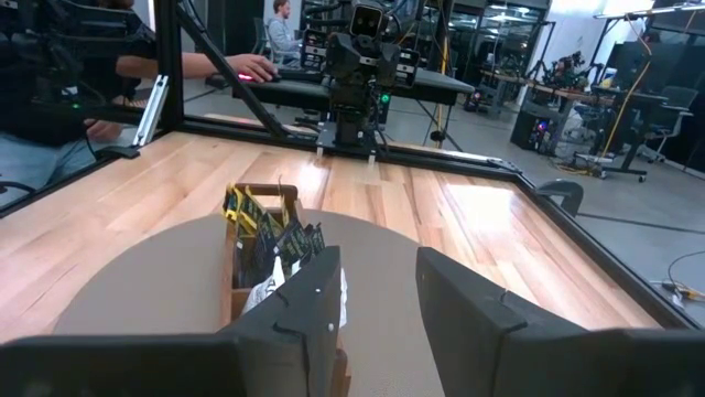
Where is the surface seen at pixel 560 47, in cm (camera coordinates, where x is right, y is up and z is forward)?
(269.3, 195.1, 452.5)

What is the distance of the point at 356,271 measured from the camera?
38.7 centimetres

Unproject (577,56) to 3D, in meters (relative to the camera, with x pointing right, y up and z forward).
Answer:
(2.671, 1.683, 4.139)

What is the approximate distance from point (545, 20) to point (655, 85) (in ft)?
4.900

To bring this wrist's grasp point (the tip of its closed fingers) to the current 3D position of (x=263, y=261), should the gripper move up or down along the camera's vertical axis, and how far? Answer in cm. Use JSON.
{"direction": "down", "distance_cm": 2.9}

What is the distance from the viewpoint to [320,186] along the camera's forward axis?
0.581m

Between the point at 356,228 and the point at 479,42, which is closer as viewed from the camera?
the point at 356,228

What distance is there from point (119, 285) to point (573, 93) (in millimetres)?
4764

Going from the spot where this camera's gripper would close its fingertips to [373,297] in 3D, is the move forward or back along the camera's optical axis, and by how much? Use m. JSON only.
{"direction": "forward", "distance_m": 0.245}

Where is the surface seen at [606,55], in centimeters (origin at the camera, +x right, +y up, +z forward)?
(299.5, 168.9, 412.1)

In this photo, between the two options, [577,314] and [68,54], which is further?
[68,54]

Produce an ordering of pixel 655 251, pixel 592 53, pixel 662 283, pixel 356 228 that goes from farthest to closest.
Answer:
1. pixel 592 53
2. pixel 655 251
3. pixel 662 283
4. pixel 356 228

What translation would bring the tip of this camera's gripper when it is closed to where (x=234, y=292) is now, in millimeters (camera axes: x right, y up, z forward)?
(-90, -45, 137)

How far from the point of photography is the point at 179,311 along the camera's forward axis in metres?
0.297

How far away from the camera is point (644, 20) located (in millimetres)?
3883

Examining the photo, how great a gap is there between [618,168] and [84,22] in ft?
16.342

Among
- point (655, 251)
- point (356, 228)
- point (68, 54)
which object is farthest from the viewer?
point (655, 251)

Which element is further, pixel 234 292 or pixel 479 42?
pixel 479 42

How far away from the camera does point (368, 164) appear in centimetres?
72.2

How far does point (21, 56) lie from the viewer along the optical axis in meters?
0.673

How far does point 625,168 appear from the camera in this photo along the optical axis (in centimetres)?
413.3

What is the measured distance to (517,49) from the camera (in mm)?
4700

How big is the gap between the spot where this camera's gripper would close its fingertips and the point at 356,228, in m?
0.361

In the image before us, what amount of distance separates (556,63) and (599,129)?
3.053 feet

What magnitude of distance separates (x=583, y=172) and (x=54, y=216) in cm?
477.1

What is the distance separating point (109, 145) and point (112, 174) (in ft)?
0.466

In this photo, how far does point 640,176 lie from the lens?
13.837 feet
